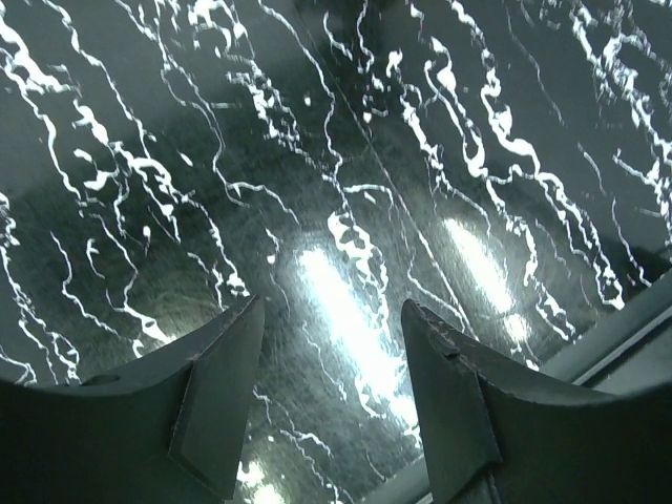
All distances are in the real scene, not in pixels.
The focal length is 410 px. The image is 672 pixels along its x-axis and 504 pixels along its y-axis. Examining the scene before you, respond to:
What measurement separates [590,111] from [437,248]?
0.655ft

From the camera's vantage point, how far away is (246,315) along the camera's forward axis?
12.3 cm

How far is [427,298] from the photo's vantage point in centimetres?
33.2

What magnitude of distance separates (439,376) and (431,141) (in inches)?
10.76

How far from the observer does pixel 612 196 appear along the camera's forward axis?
1.222 feet

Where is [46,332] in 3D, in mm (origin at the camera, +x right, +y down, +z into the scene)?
(-198, 52, 275)

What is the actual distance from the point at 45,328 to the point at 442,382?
0.286 m

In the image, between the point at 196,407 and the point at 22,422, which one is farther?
the point at 196,407

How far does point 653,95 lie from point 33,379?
0.571m

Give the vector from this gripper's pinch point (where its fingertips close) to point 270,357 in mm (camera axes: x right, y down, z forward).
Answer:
(-48, 56, 155)

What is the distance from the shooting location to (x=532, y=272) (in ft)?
1.156

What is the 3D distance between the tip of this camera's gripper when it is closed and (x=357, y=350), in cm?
17.8

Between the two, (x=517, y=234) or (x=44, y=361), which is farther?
(x=517, y=234)

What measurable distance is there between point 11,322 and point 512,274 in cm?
37.8

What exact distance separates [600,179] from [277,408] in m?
0.345

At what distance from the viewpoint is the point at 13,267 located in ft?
0.894

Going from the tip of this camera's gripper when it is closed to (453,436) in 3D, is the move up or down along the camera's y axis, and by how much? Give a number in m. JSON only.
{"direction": "down", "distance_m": 0.020}

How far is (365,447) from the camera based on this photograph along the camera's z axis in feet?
1.038

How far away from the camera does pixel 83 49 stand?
0.287 metres

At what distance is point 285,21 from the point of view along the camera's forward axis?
1.042ft

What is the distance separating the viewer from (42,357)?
274 millimetres

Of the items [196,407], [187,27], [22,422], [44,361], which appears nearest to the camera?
[22,422]

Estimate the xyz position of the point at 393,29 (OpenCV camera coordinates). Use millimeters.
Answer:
(46, -187, 336)

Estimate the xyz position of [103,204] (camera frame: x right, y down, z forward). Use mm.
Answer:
(-165, -36, 286)

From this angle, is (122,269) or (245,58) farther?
(245,58)

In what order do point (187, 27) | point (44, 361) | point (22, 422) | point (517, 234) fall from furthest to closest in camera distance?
point (517, 234), point (187, 27), point (44, 361), point (22, 422)

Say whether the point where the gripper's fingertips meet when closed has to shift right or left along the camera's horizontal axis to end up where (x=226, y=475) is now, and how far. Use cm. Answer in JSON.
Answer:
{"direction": "left", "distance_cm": 2.6}
